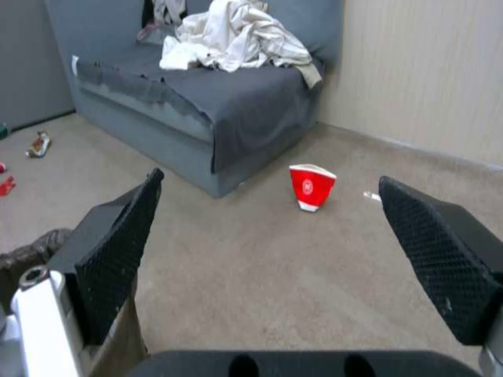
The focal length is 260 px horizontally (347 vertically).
Question: From this vantage point, how far off is the red-and-white paper bowl seen at x=313, y=182?
Answer: 0.828 m.

Question: need width of the red-and-white paper bowl seen at x=313, y=182
Answer: 0.123 m.

